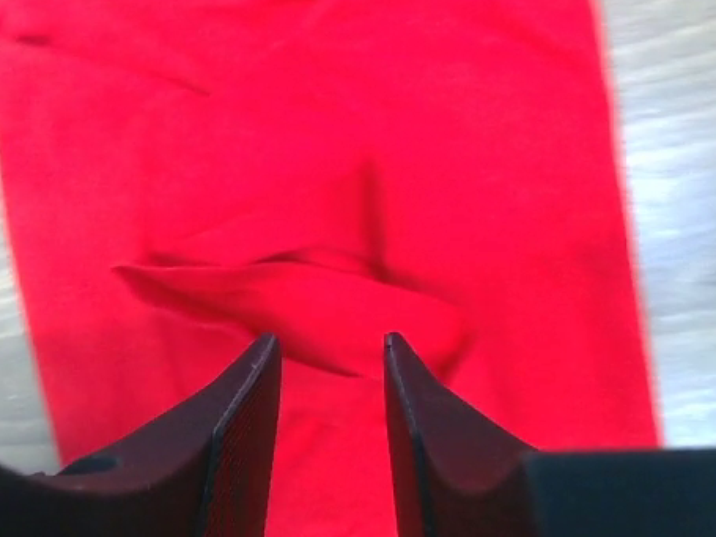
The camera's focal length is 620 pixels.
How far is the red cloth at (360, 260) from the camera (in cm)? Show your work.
Physical size ≈ 24.0 cm
Endpoints: (30, 326), (622, 209)
Apparent size = sqrt((622 - 30)^2 + (326 - 209)^2) = 603 px
Depth = focal length * physical size / apparent size = 620 * 24.0 / 603 = 24.7 cm
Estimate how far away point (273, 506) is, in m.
0.25
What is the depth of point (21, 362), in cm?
27.1
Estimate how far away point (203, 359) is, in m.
0.25
